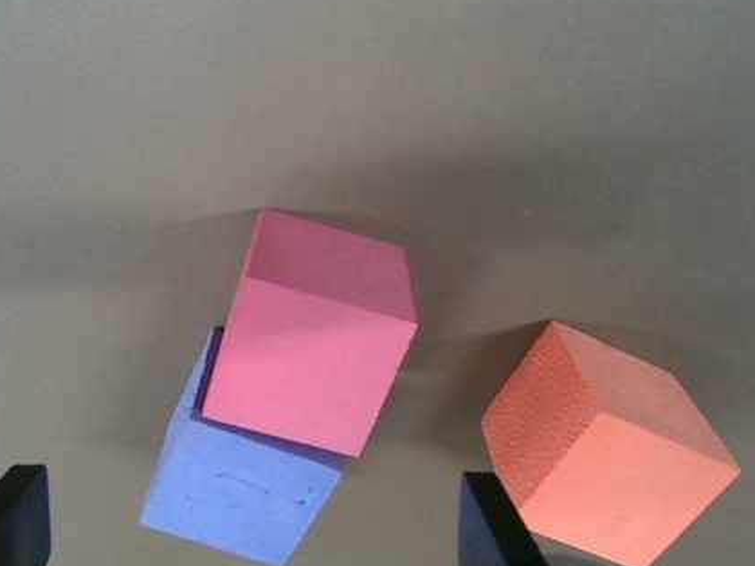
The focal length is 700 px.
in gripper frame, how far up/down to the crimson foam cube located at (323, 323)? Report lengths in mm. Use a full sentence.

The up/down move of the end effector in its own frame that lines it up with the crimson foam cube located at (323, 323) is 29 mm up.

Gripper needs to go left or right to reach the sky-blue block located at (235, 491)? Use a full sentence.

For alignment with the sky-blue block located at (235, 491), the direction of travel is left.

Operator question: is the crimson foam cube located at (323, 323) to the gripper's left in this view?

no

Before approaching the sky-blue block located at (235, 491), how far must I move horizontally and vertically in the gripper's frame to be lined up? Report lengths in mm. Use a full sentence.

In the gripper frame, pointing the fingers straight at the sky-blue block located at (235, 491) calls for a shift of 14 mm left and 41 mm down.

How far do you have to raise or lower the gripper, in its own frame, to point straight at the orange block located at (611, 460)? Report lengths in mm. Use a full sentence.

The up/down offset of the orange block located at (611, 460) from the tool axis, in the gripper's own frame, is 24 mm down.

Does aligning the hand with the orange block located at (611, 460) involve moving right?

yes

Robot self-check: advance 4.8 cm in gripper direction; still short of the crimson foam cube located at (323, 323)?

yes

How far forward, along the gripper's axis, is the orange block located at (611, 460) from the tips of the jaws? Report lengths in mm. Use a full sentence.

The fingertips would draw even with the orange block located at (611, 460) after a forward move of 84 mm.

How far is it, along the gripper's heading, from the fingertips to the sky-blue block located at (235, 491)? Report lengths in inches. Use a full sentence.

Measured along the approach axis, the fingertips are short of the sky-blue block located at (235, 491) by 3.8 in.

